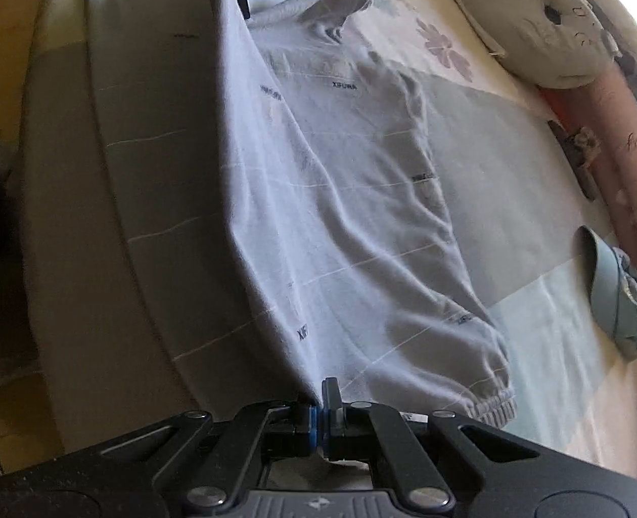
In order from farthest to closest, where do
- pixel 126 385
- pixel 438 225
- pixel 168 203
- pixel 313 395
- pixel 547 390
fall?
1. pixel 547 390
2. pixel 438 225
3. pixel 168 203
4. pixel 126 385
5. pixel 313 395

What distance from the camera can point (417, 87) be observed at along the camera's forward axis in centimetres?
29.0

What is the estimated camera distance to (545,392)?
0.918ft

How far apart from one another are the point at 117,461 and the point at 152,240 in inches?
4.42

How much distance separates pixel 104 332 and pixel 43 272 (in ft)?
0.127

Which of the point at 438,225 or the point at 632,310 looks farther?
the point at 632,310

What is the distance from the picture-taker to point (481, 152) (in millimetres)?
349

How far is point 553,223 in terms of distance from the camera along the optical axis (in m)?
0.403

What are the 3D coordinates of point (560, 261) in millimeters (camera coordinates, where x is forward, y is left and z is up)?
(382, -287, 5)

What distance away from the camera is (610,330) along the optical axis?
0.425 meters

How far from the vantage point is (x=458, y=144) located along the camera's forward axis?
0.326 m

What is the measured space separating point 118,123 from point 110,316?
0.320ft

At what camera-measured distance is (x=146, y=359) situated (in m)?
0.139

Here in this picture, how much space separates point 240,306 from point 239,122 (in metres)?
0.080

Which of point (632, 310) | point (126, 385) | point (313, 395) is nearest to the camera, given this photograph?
point (313, 395)

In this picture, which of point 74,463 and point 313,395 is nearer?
point 74,463

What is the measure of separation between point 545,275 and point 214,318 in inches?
13.35

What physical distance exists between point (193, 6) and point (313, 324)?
9.27 inches

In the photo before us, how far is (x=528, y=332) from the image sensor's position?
28.9 cm

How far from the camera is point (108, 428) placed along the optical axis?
0.122 meters

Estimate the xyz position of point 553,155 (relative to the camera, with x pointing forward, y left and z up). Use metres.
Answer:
(0.508, -0.376, 0.177)

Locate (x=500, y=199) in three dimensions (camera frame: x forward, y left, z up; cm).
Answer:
(33.4, -17.6, 6.1)
